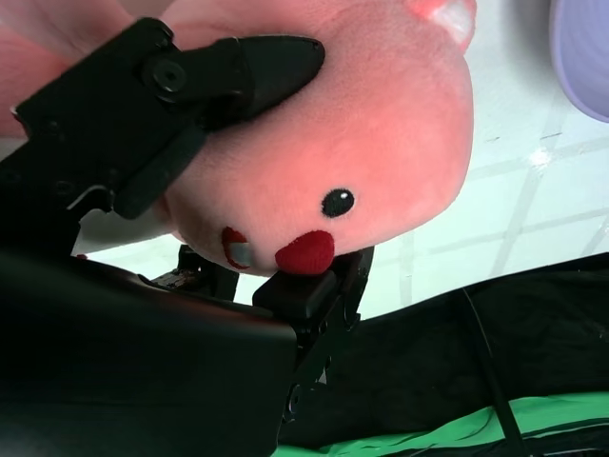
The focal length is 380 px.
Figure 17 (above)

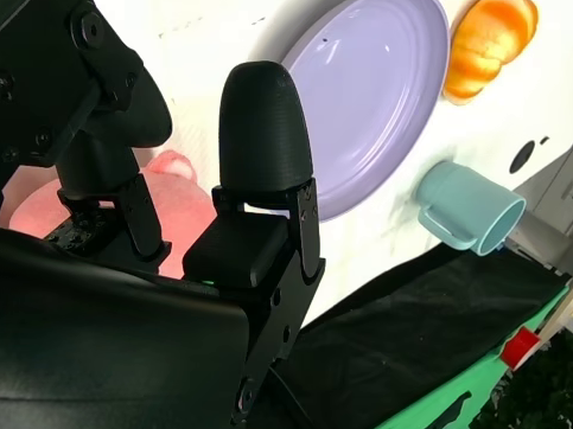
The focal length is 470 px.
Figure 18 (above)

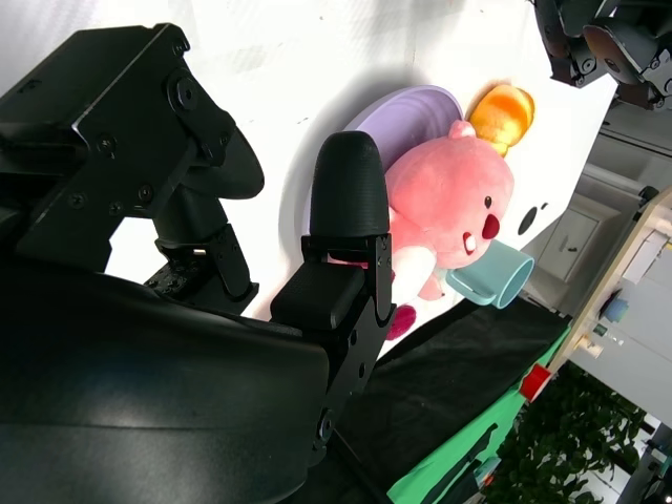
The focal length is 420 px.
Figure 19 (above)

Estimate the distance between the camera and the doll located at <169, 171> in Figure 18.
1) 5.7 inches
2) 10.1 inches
2) 10.1 inches
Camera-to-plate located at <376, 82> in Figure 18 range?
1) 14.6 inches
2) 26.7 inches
1) 14.6 inches
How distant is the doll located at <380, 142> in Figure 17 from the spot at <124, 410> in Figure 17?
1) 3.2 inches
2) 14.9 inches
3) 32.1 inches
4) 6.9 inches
1) 3.2 inches
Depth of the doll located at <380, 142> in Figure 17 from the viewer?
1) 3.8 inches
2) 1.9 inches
1) 3.8 inches
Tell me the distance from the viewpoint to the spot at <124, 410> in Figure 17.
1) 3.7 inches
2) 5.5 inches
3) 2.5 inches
3) 2.5 inches
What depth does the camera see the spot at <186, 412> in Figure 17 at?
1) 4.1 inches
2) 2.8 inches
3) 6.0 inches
2) 2.8 inches
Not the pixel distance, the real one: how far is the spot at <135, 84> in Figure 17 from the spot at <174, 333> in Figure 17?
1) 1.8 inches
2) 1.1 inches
1) 1.8 inches
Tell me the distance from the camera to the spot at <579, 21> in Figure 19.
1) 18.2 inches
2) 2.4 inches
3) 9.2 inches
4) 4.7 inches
3) 9.2 inches
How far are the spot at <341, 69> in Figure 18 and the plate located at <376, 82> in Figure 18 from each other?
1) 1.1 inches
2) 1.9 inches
2) 1.9 inches
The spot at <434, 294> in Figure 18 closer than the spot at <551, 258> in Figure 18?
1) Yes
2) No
1) Yes
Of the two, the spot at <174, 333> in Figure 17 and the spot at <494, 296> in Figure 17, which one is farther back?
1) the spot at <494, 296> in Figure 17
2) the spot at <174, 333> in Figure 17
1) the spot at <494, 296> in Figure 17
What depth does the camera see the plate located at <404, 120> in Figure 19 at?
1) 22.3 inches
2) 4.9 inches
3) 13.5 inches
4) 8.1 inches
3) 13.5 inches
